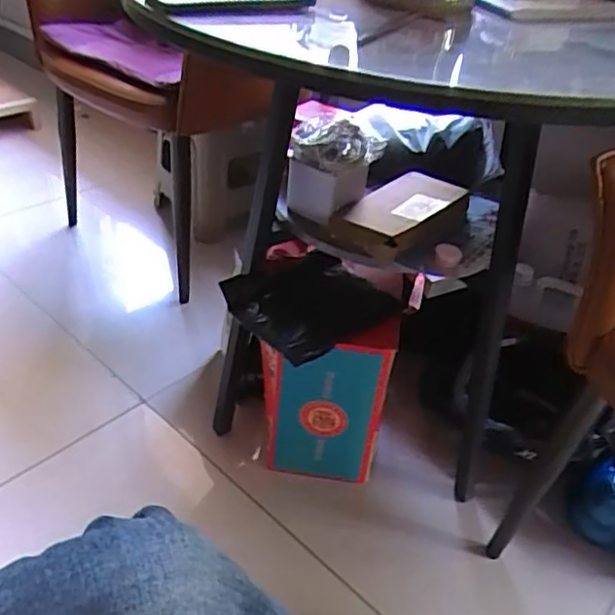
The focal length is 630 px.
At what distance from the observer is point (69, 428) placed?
1.137 metres

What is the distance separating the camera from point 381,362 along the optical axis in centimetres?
85.7

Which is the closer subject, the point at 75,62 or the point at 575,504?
the point at 575,504

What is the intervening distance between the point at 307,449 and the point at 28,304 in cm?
74.0

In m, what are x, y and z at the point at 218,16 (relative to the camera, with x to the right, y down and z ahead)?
(-0.078, -0.254, 0.546)

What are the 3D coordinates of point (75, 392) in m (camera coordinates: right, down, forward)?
(-0.437, 0.160, 1.179)

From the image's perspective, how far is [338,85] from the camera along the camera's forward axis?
0.506 meters

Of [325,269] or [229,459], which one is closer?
[325,269]

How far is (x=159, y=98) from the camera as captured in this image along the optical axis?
1.107 metres

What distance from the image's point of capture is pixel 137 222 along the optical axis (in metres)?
1.813

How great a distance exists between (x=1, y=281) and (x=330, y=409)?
88.2 centimetres

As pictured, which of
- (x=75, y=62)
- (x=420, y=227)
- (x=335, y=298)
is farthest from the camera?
(x=75, y=62)

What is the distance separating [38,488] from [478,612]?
2.303 ft

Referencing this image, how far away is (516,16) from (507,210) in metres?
0.218

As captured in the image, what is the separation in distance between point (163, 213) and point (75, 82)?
0.476 metres

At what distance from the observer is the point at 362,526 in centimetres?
97.4

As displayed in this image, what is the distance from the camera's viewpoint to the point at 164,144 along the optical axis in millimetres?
1556

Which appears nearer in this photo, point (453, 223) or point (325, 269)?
point (453, 223)

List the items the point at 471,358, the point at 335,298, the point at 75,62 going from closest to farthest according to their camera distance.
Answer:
the point at 335,298 → the point at 471,358 → the point at 75,62

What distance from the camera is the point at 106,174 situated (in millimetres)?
1821

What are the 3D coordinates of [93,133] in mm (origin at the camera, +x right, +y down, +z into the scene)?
(-720, -585, 2111)

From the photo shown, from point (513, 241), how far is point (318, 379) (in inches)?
12.71

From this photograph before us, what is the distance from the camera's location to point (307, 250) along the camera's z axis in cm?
102.2
